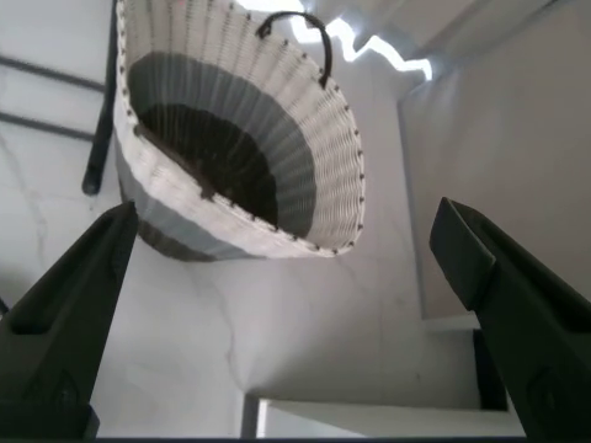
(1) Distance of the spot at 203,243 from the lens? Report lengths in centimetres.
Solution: Around 74.7 centimetres.
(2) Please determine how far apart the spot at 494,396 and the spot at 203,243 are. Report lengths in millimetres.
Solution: Straight line: 1016 millimetres.
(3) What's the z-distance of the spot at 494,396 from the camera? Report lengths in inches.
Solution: About 48.5 inches from the camera.
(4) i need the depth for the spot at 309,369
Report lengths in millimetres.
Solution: About 1040 millimetres.
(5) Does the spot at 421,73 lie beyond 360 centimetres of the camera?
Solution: No
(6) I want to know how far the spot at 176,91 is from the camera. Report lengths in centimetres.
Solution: Close to 84.1 centimetres.
